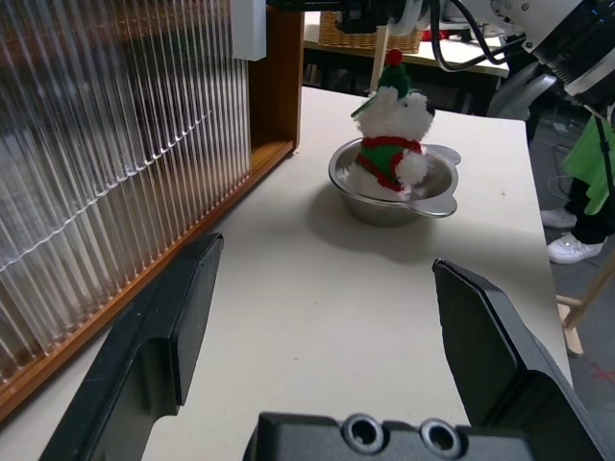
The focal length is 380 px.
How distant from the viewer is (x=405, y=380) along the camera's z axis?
0.22 metres

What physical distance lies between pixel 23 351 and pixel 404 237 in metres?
0.27

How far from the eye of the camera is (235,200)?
1.110ft

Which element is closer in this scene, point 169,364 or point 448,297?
point 169,364

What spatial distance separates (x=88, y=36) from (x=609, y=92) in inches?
13.23

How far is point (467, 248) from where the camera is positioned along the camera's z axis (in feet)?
1.07

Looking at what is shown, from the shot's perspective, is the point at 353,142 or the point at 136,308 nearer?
the point at 136,308

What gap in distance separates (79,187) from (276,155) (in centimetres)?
23.4

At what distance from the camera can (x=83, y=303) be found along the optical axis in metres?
0.21

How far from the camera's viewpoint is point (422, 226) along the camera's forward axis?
0.35 meters

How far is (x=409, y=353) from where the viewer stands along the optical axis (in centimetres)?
23.6

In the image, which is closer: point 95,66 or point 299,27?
point 95,66

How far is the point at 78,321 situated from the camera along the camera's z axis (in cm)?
21.1

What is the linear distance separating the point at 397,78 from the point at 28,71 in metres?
0.24

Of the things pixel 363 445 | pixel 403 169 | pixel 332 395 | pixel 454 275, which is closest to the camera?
pixel 363 445

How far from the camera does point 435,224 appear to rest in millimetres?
349

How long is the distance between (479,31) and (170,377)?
329mm

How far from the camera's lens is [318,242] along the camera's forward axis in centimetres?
32.1

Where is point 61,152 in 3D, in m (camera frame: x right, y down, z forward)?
(-0.114, -0.037, 0.174)

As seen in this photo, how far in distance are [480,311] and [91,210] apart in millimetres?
195

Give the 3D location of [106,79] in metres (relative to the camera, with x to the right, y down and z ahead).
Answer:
(-0.099, -0.075, 0.184)

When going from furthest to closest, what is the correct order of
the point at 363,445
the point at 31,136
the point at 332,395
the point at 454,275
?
the point at 332,395, the point at 31,136, the point at 454,275, the point at 363,445

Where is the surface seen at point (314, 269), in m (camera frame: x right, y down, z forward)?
(0.006, 0.030, 0.294)
